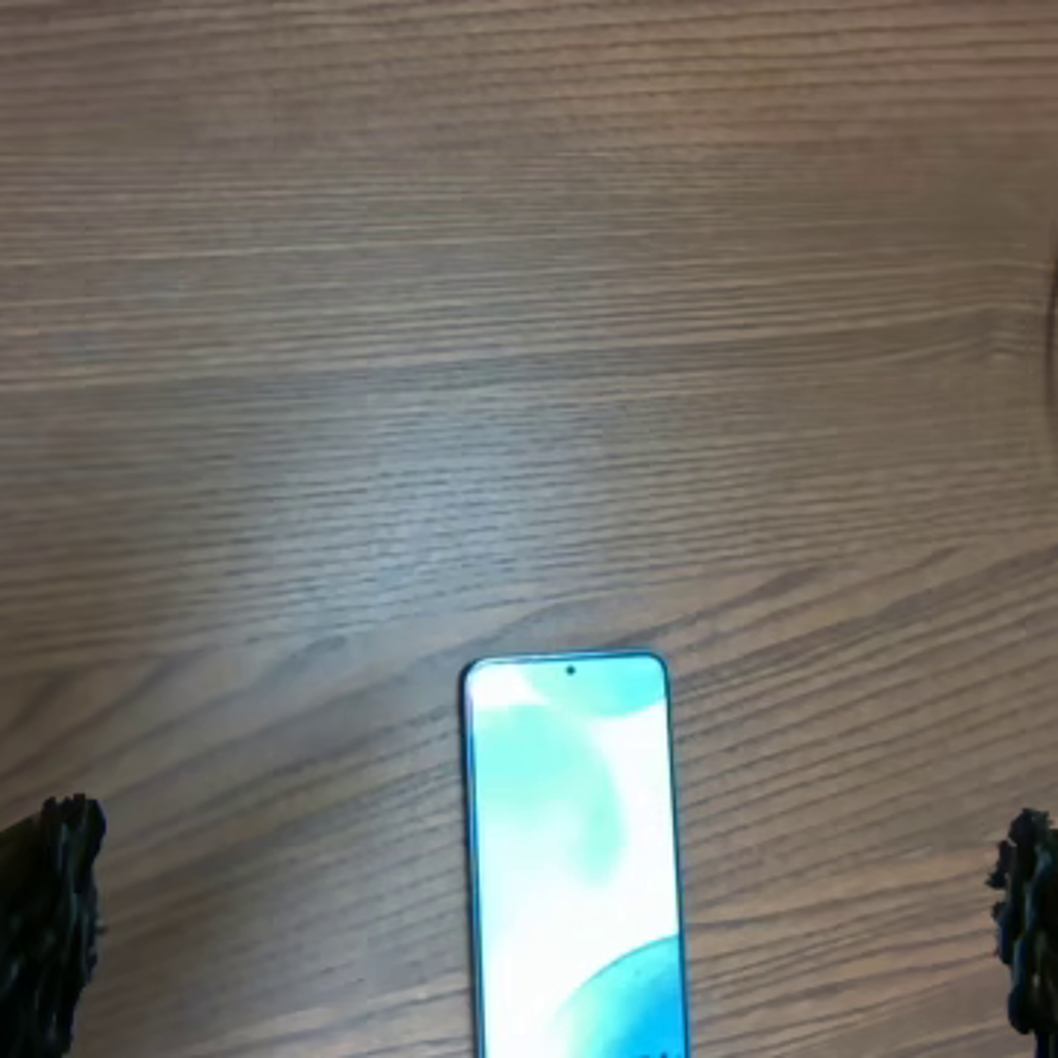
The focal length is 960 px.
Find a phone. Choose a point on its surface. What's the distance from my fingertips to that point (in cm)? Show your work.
Where the fingertips would meet: pixel (548, 869), depth ≈ 9.5 cm
Phone: pixel (577, 941), depth ≈ 32.8 cm
Forward = object depth - fingertip depth = 32.8 - 9.5 = 23.3 cm
Right of the fingertips ≈ 0.8 cm
Down from the fingertips ≈ 10.8 cm
Straight-line distance = √(forward² + right² + down²) = √(23.3² + 0.8² + 10.8²) = 25.7 cm
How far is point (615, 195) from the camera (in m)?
0.37
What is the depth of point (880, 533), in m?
0.39
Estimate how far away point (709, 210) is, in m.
0.39
